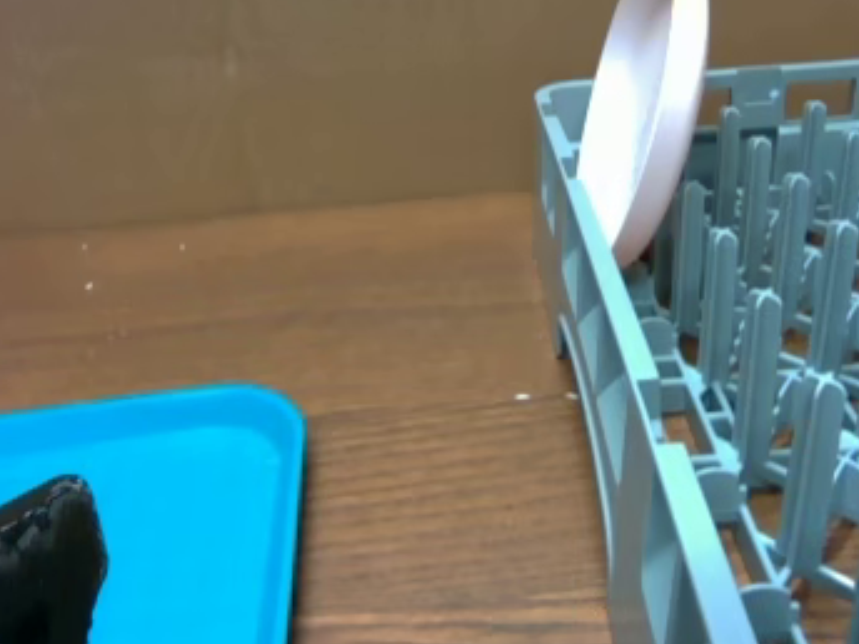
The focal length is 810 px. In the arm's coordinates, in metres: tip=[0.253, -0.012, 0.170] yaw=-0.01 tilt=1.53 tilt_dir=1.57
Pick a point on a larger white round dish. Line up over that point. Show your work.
Larger white round dish: pixel (623, 138)
Spot straight below the gripper: below the picture
Gap right in the picture ≈ 0.071 m
Gap up in the picture ≈ 0.384 m
Picture right, in the arm's axes = (cos(yaw), sin(yaw)) = (cos(-0.01), sin(-0.01)) = (1.000, -0.010)
Picture up, in the arm's axes = (-sin(yaw), cos(yaw)) = (0.010, 1.000)
Move = gap right × picture right + gap up × picture up = 0.071 × (1.000, -0.010) + 0.384 × (0.010, 1.000) = (0.075, 0.383) m
Goal = tip + move = (0.253, -0.012) + (0.075, 0.383) = (0.328, 0.371) m
Distance to move = √(0.075² + 0.383²) = 0.390 m
Lined up before the move (within 0.02 m)? 0.390 ≥ 0.02, so no
